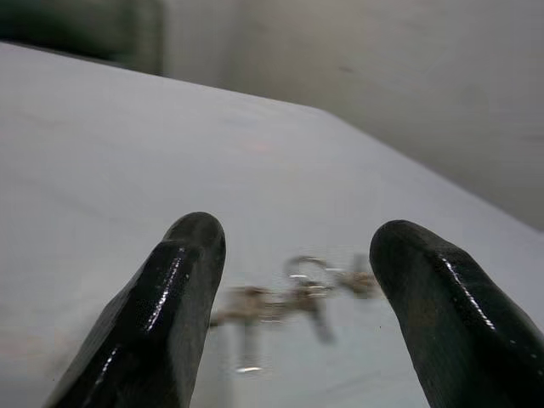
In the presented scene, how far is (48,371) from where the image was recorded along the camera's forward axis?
0.532ft

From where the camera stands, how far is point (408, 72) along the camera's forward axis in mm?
957

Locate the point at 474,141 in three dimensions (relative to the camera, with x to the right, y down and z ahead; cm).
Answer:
(49.9, -15.8, 87.0)

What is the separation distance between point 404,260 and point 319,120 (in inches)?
33.02

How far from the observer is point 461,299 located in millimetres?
65

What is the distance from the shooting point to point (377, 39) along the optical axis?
3.417 feet

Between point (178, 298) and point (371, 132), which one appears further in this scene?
point (371, 132)

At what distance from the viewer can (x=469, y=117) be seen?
0.870 m

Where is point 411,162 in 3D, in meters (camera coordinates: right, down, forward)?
(0.324, -0.099, 0.829)

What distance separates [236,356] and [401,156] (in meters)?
0.748

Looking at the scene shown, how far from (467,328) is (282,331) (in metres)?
0.169

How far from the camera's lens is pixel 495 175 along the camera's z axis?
2.840ft

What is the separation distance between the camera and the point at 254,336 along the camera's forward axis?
20.9 cm

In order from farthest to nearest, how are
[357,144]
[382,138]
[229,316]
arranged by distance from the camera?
1. [382,138]
2. [357,144]
3. [229,316]

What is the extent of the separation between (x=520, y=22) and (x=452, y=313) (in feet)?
3.440

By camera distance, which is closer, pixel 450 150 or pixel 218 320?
pixel 218 320

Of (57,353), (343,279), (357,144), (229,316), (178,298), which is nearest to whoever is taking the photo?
(178,298)

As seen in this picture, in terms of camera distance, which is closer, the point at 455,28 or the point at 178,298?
the point at 178,298

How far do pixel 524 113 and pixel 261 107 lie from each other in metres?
0.636

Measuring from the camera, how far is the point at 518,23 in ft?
2.733

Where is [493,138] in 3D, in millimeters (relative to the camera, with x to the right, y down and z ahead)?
(539, -162, 859)

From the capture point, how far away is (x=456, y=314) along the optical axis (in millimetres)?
65

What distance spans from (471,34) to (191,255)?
3.366ft
